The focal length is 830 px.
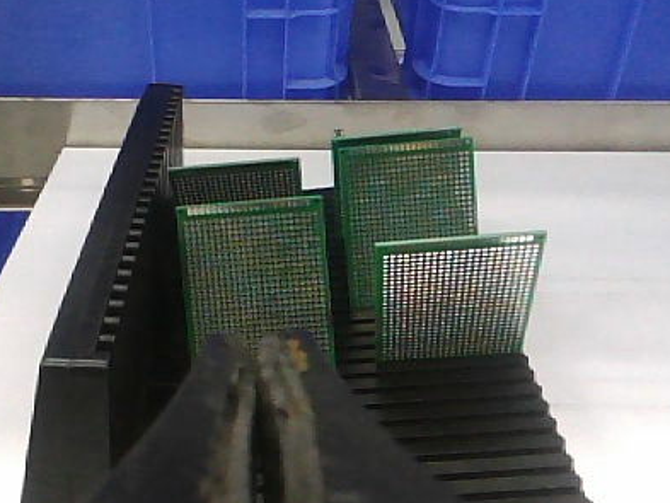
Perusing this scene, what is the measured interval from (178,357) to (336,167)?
0.111m

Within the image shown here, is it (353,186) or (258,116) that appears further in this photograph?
(258,116)

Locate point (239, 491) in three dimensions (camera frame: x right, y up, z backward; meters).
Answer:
(-0.010, -0.025, -0.088)

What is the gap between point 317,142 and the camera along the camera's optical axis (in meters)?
0.615

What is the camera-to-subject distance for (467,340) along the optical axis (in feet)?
1.153

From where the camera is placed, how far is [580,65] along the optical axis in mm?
609

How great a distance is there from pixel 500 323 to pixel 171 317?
0.135 metres

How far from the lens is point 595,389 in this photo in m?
0.401

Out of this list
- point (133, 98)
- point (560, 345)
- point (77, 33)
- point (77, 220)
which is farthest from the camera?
point (133, 98)

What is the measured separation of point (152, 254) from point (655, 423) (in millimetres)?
228

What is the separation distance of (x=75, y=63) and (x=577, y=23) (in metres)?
0.348

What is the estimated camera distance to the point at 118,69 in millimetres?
575

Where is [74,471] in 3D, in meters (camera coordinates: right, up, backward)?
(-0.082, -0.069, -0.261)

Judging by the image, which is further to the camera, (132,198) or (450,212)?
(450,212)

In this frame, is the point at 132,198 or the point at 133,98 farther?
the point at 133,98

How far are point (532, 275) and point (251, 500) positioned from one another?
0.241 m

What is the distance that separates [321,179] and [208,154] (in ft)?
0.290

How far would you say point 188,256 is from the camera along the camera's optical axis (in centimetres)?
33.7

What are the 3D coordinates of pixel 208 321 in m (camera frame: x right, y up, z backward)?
(-0.052, -0.029, -0.343)

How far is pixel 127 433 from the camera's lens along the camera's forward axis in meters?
0.286

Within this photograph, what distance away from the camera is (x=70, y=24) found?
0.549m

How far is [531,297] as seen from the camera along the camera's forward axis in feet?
1.094

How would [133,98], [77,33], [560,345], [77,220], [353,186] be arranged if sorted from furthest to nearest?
1. [133,98]
2. [77,33]
3. [77,220]
4. [560,345]
5. [353,186]
